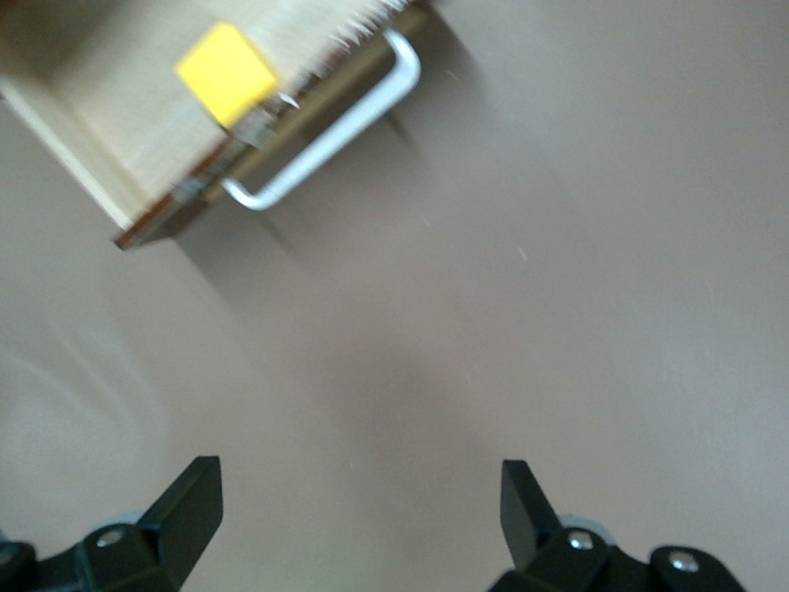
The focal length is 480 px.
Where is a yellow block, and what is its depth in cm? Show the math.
Pixel: (228, 74)
Opposite edges: (199, 41), (253, 105)
Size in the image = √((253 - 199)² + (105 - 41)²) = 84 px
Physical size ≈ 5.4 cm
Depth = focal length · physical size / size in the image = 480 · 5.4 / 84 = 30.9 cm
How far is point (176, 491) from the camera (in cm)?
12.6
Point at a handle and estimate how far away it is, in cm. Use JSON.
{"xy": [398, 83], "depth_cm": 32.8}
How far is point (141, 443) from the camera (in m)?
0.58
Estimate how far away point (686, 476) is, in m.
0.54
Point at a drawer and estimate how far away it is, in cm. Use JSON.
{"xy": [89, 79], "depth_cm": 36.9}
